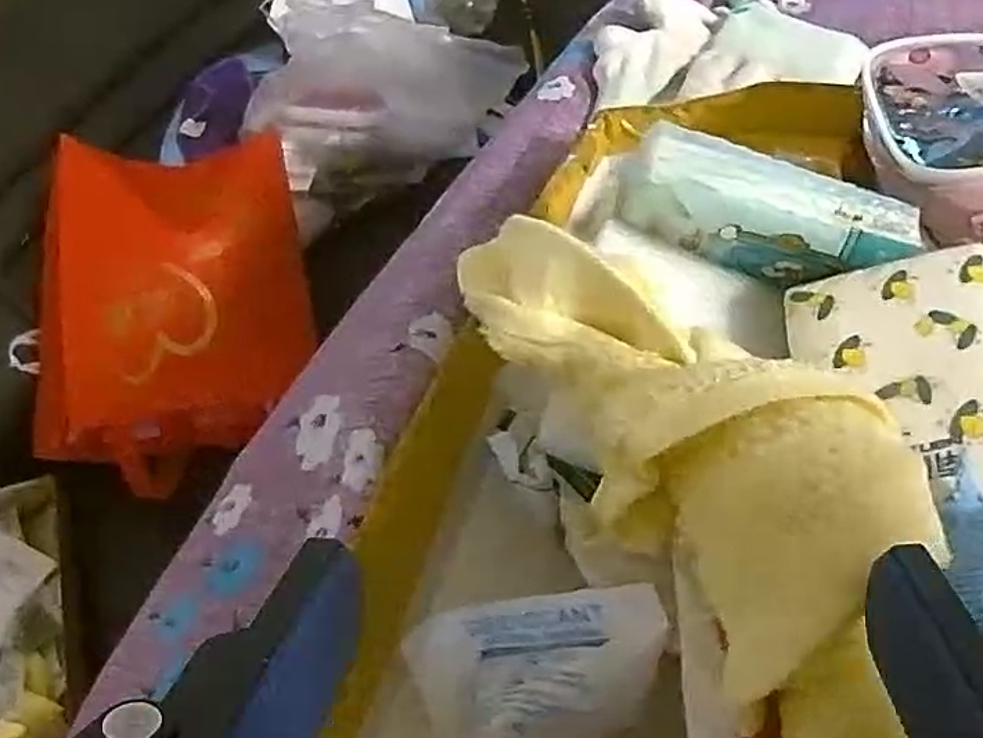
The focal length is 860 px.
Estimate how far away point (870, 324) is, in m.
0.193
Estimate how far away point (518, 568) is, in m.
0.201
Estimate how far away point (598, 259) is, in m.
0.180
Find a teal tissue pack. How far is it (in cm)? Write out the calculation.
Pixel: (771, 219)
Endpoints: (620, 168), (892, 261)
Size in pixels = sqrt((892 - 620)^2 + (261 - 168)^2) = 287 px
Actual size: about 7.2 cm
Distance = focal length * actual size / size in pixels = 860 * 7.2 / 287 = 21.6 cm
